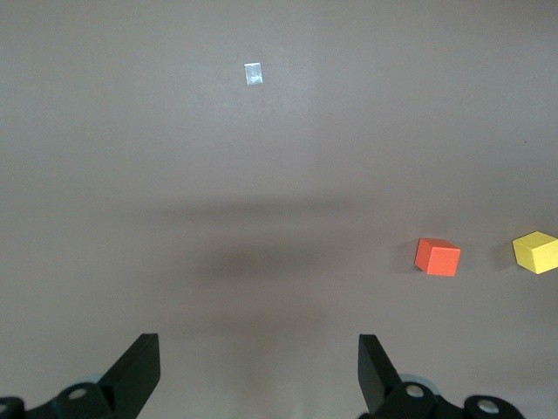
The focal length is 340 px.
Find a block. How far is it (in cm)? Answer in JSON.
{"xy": [437, 257], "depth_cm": 55.3}
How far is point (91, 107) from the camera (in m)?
0.507
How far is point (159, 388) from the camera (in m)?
0.627
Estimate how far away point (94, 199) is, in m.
0.539
